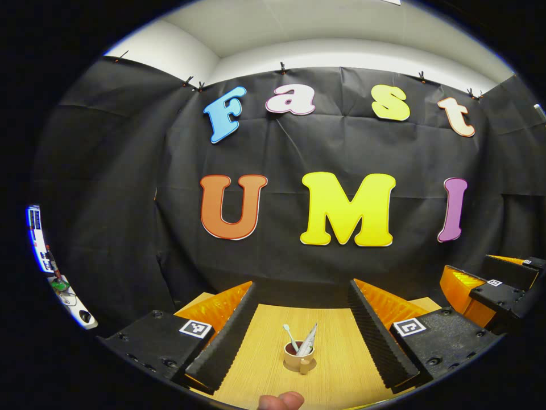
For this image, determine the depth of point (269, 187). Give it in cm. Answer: 69.1 cm
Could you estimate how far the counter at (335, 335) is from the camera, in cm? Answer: 44.8 cm
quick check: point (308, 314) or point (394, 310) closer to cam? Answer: point (394, 310)
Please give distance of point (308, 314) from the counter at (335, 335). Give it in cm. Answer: 17.3 cm
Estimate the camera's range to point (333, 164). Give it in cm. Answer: 63.7 cm
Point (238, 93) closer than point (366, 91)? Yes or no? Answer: no
